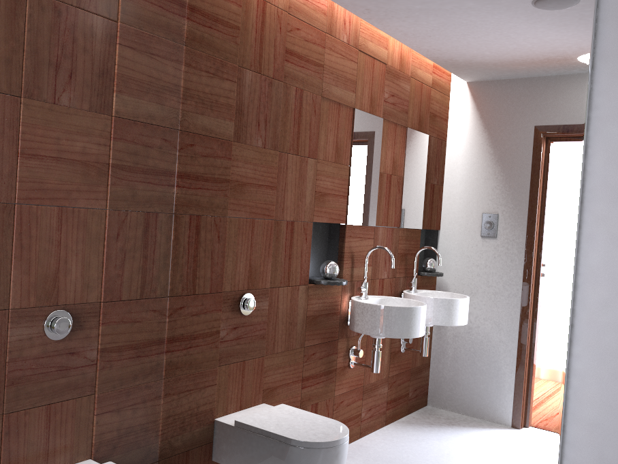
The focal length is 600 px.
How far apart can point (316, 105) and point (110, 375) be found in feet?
3.83

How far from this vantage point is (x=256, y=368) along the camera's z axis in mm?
2041

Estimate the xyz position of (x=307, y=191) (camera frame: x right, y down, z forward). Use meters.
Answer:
(0.00, -0.13, 1.93)

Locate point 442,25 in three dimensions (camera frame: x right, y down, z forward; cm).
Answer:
(37, -57, 168)

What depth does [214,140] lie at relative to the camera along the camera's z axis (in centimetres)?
218

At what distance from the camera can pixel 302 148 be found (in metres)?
1.95

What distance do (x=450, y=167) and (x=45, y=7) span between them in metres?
1.30

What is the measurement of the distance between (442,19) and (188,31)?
103cm

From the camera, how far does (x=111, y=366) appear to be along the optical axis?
2.11 metres

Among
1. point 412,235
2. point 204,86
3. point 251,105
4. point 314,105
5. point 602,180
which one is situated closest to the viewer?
point 602,180

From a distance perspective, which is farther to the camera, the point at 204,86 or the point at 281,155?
the point at 204,86

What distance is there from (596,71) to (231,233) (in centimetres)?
124

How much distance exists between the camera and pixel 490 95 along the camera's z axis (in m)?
1.59

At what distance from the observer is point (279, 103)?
2010 mm

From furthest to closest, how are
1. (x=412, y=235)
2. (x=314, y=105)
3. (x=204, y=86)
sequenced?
1. (x=204, y=86)
2. (x=314, y=105)
3. (x=412, y=235)

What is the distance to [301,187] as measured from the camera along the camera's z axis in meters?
1.95

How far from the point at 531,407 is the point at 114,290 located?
1389 millimetres

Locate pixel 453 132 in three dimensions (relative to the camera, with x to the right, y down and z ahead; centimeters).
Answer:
(40, -27, 165)

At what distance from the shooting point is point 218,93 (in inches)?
85.7

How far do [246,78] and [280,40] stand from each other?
0.18m

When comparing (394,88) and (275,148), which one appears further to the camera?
(275,148)

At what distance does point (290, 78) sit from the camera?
199 cm

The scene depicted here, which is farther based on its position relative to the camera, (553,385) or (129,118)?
(129,118)
